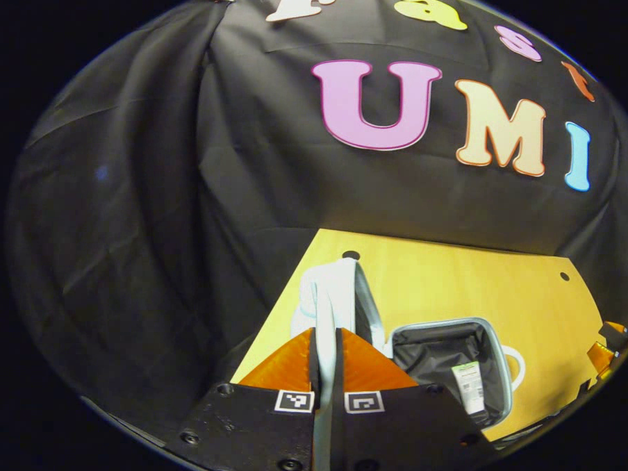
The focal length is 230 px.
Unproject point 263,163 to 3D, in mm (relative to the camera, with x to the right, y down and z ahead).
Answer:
(-157, -250, 639)

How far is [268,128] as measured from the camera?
564 mm

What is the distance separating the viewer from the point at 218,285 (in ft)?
2.636

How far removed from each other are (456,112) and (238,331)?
4.071 ft

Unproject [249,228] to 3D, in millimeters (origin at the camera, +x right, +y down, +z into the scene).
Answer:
(-235, -31, 778)

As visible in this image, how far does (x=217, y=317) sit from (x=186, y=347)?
21.8 cm

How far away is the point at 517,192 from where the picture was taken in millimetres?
460

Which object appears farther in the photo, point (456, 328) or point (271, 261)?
point (271, 261)

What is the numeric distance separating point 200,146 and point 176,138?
3.92 inches

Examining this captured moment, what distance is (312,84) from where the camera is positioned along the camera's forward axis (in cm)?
46.0

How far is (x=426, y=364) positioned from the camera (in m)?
0.320

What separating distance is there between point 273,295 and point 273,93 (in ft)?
3.011

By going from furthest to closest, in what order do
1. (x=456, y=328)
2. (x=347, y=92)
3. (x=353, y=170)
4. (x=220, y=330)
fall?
1. (x=220, y=330)
2. (x=353, y=170)
3. (x=347, y=92)
4. (x=456, y=328)

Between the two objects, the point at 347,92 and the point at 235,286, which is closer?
the point at 347,92

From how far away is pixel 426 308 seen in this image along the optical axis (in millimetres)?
457

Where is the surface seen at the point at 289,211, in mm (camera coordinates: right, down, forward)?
(-84, -92, 740)

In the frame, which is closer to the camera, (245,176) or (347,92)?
(347,92)

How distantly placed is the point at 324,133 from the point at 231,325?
3.068 ft

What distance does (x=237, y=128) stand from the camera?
0.570m

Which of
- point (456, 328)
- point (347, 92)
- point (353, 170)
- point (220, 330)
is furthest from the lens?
point (220, 330)

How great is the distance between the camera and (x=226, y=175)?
64.9 cm

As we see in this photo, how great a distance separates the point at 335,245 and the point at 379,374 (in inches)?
24.64

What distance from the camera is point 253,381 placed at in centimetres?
7.3
